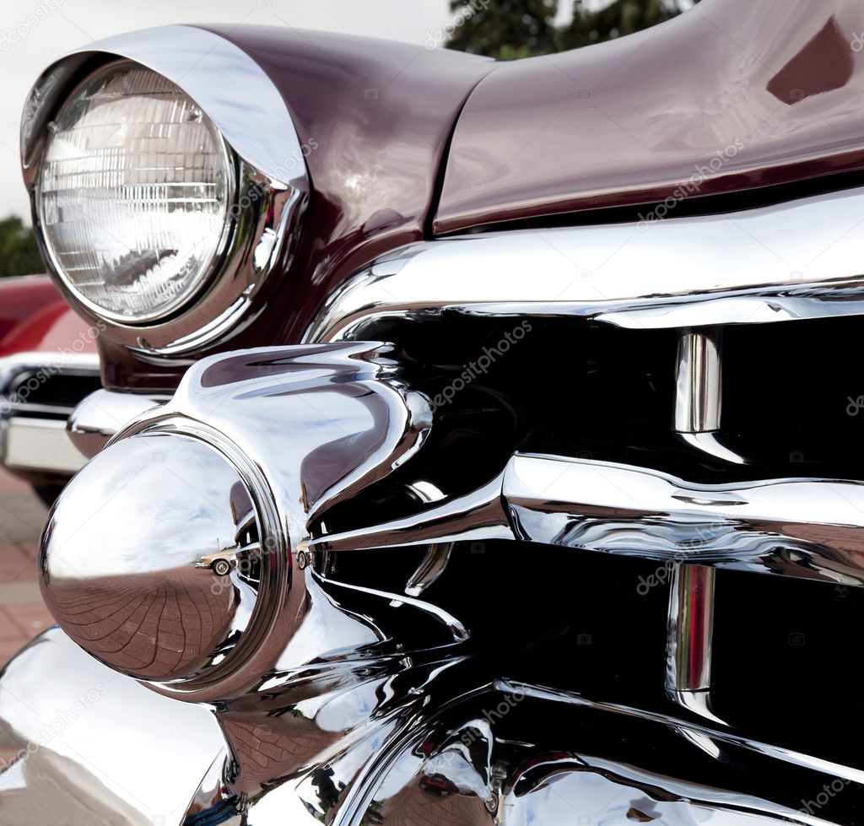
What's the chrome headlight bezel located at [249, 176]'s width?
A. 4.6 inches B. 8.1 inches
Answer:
B
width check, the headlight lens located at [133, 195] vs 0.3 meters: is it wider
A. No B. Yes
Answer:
A
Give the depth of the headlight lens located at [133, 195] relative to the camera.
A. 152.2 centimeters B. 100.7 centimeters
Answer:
B
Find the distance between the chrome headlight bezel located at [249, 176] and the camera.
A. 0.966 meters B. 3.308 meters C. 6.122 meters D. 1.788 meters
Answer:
A
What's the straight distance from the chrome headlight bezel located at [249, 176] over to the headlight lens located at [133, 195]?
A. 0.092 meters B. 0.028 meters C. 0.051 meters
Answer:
A
